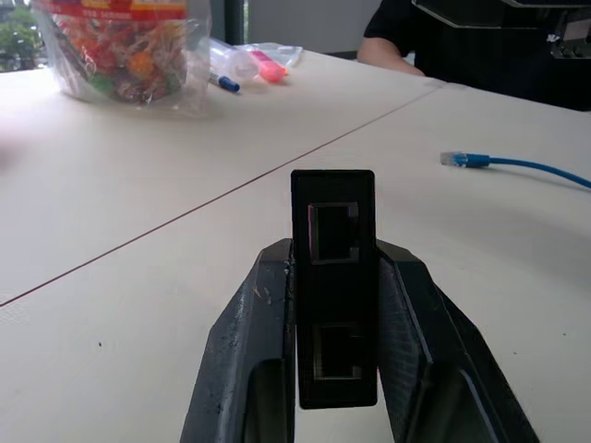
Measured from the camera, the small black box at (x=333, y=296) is 3.2in away.
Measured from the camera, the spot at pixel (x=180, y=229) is 8.9in away.
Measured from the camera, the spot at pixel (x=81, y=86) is 15.4in away.
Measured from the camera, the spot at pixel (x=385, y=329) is 3.0in away.
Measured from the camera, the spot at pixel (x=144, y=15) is 13.8in away.
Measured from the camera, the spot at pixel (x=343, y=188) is 3.3in away.
